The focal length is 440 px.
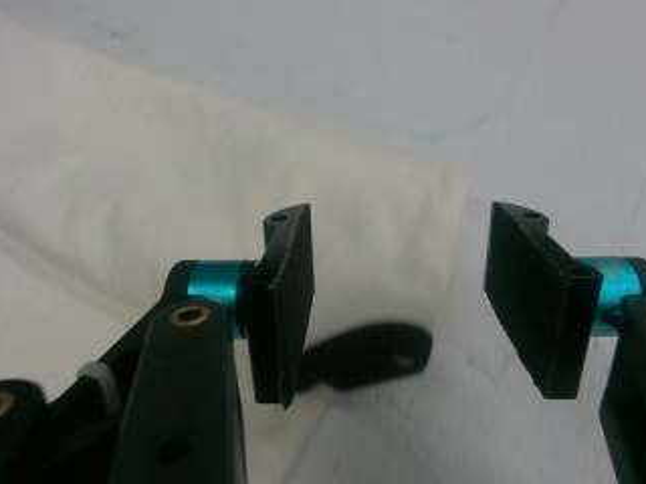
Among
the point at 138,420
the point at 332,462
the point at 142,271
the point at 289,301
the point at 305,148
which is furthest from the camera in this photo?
the point at 305,148

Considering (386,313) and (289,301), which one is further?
(386,313)

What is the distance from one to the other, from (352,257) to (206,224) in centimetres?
6.2

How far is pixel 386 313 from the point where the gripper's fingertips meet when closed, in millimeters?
44

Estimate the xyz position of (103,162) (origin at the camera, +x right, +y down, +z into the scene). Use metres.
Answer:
(-0.102, -0.037, 0.212)

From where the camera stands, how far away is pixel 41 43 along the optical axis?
0.284 metres

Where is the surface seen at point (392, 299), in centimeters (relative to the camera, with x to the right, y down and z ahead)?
(2.5, 2.0, 15.4)

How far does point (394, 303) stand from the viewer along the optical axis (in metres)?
0.153

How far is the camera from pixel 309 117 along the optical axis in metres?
0.215

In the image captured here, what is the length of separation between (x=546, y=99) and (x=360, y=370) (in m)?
0.160

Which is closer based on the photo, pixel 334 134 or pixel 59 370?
pixel 59 370

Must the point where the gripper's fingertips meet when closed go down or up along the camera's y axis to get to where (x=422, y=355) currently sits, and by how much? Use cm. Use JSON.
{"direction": "down", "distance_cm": 3.1}

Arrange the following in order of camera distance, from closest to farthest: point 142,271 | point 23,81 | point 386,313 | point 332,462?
point 332,462
point 386,313
point 142,271
point 23,81

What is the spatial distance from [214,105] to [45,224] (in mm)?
95

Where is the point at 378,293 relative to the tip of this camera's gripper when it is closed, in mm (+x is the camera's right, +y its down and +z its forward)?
(3, 12, 45)

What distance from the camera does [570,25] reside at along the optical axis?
0.238 m

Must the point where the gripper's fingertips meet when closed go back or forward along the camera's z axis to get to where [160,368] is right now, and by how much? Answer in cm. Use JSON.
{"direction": "back", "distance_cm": 4.9}

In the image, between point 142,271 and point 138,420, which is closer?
point 138,420

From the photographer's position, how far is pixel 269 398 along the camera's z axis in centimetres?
8.2

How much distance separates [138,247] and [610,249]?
0.182m

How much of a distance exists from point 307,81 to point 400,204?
0.318ft

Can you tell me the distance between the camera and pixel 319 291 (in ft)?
0.524

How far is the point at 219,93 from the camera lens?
234 millimetres

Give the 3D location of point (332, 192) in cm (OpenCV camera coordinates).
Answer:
(0.4, -2.1, 18.6)

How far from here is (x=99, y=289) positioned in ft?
0.558

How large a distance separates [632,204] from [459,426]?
11.5 cm

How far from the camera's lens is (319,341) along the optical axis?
148 millimetres
